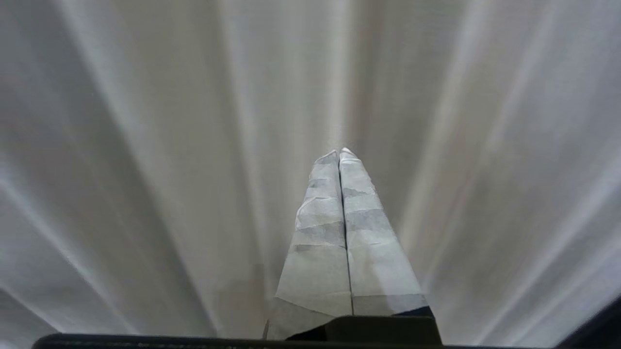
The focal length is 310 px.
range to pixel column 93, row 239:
390 mm.
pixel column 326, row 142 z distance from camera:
346 mm.
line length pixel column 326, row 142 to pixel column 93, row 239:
318 mm.
